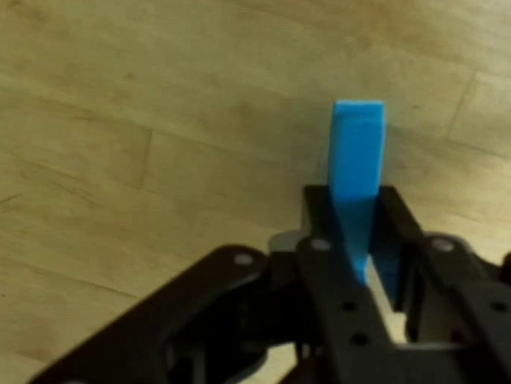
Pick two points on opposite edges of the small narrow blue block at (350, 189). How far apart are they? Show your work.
Physical span ≈ 1.4 cm
Edge pixels: (327, 188), (378, 192)
Apparent span = √((378 − 327)² + (192 − 188)²) = 51 px
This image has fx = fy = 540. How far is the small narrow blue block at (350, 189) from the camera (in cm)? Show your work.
Distance = focal length × physical span / apparent span = 540 × 1.4 / 51 = 14.8 cm
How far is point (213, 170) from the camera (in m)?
0.182
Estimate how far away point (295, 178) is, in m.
0.178
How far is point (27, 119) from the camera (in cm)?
18.4
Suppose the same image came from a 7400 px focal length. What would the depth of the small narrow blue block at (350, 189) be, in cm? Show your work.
Distance = focal length × physical span / apparent span = 7400 × 1.4 / 51 = 203.1 cm
